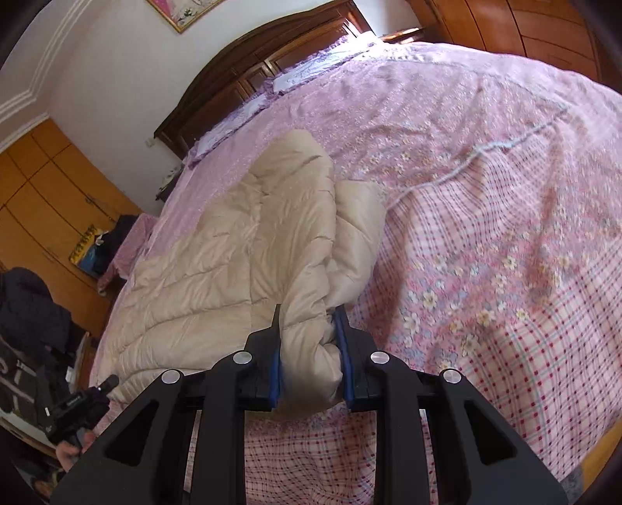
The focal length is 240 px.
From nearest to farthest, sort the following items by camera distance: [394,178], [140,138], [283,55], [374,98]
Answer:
[394,178] → [374,98] → [283,55] → [140,138]

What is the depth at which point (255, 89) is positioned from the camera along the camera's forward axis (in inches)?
61.40

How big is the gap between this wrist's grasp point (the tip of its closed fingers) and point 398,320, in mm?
65

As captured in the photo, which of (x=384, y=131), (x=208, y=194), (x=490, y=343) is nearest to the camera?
(x=490, y=343)

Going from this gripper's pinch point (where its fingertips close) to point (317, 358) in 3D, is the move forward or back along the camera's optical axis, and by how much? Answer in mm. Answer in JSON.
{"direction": "back", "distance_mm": 44}

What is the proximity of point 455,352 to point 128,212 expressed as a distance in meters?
2.97

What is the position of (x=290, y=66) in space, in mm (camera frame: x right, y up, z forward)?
(-140, 1461, 1444)

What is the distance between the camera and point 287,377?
0.09m

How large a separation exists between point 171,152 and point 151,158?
0.25 metres

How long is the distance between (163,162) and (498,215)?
102.83 inches

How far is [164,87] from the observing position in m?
1.47

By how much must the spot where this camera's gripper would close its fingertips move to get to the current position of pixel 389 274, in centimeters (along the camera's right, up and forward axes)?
(6.2, 2.0, 4.8)

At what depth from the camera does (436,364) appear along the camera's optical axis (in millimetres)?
121

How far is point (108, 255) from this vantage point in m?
1.42

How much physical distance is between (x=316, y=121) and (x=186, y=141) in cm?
182.6

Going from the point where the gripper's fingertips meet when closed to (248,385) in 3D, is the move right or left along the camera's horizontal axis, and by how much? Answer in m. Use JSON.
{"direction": "left", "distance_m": 0.021}

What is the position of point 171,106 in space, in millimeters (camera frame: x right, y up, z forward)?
(-1248, 1347, 1616)

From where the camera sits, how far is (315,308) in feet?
0.35

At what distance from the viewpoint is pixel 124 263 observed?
1.40m

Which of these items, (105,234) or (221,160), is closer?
(221,160)

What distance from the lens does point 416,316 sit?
146 millimetres

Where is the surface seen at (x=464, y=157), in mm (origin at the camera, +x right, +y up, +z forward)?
(161, 99, 195)

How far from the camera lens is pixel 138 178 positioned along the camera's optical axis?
2048 mm

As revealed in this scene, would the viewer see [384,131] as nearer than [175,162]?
Yes

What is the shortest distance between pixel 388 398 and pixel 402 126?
0.35 meters

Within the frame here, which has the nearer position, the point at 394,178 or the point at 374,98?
the point at 394,178

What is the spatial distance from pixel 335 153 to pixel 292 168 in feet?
0.50
